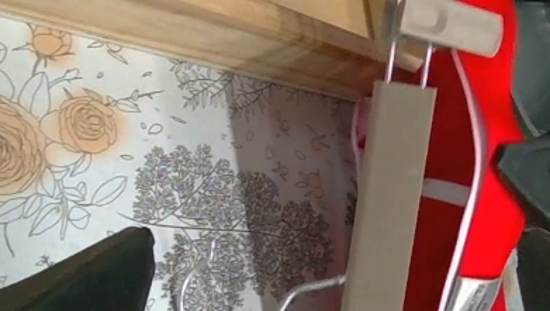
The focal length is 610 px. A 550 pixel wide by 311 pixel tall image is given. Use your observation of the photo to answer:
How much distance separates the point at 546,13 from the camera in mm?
721

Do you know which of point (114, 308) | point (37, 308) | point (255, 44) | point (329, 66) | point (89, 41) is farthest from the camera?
point (329, 66)

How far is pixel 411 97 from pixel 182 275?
0.133m

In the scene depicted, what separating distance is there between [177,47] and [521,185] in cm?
17.8

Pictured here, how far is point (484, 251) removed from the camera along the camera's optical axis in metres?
0.272

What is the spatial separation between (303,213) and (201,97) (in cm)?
8.8

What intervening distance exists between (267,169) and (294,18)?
86 mm

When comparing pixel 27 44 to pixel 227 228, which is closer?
pixel 27 44

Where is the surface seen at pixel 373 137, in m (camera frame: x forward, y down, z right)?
(0.270, -0.008, 0.045)

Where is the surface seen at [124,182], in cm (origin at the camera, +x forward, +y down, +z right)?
(28.0, 1.2, -6.6)

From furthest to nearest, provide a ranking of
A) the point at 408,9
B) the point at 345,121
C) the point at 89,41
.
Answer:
the point at 345,121
the point at 89,41
the point at 408,9

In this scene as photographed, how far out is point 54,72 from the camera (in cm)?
27.2

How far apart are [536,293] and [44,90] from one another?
0.707 feet

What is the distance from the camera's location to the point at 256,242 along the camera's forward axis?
1.060 feet

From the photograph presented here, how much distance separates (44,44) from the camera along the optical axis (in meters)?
0.272

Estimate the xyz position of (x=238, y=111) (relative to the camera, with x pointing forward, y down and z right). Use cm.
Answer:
(33.9, -2.4, -1.9)

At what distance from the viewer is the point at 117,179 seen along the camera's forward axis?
0.278 m

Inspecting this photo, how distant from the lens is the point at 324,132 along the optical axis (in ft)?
1.261

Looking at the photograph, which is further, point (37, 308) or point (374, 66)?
point (374, 66)

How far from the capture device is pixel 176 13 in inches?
10.73

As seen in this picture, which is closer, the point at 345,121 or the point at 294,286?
the point at 294,286

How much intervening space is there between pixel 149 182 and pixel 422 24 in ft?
0.475

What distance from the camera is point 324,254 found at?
1.166 feet
